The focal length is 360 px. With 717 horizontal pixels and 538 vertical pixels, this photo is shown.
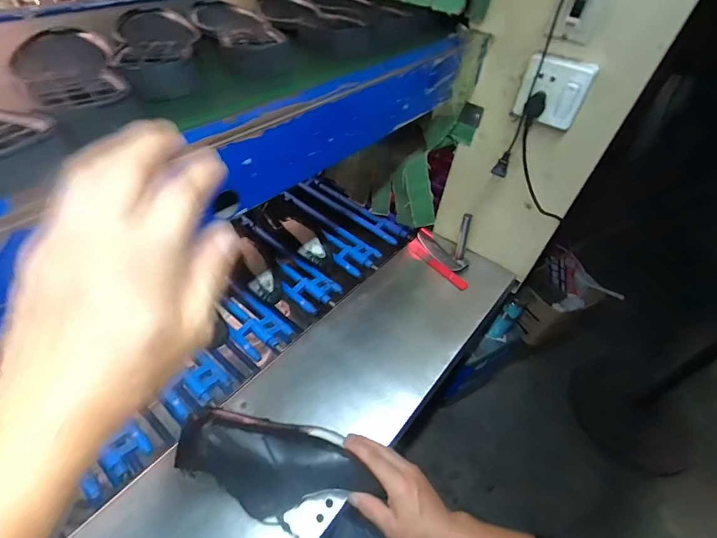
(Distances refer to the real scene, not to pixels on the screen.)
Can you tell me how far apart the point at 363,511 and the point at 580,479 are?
1088 millimetres

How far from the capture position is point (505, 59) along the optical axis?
62.2 centimetres

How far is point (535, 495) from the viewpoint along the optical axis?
1197 millimetres

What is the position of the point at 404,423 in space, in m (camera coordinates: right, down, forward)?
(0.073, 0.247, 0.571)

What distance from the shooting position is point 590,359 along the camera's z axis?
4.738ft

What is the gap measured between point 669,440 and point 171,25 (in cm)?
194.8

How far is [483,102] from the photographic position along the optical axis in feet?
2.297

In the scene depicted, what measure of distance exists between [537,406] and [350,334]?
3.796 feet

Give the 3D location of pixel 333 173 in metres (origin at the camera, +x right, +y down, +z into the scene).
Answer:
(-0.075, -0.283, 1.063)

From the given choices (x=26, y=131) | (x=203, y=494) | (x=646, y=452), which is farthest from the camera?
(x=646, y=452)

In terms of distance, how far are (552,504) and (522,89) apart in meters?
1.255

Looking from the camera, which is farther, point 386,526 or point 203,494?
point 203,494

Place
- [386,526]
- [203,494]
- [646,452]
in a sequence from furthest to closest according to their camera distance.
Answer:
[646,452]
[203,494]
[386,526]

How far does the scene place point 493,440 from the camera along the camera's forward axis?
4.388 feet

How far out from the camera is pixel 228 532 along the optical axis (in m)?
0.468

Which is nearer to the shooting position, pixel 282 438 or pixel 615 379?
pixel 282 438

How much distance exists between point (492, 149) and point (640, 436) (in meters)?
1.396

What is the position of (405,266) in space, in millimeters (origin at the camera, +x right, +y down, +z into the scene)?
(110, -7, 845)

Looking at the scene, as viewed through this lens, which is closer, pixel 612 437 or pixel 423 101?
pixel 423 101

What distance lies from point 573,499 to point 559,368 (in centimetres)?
47.8

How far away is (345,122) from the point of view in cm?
40.6

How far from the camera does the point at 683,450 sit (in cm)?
134.5

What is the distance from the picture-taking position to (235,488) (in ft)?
1.461
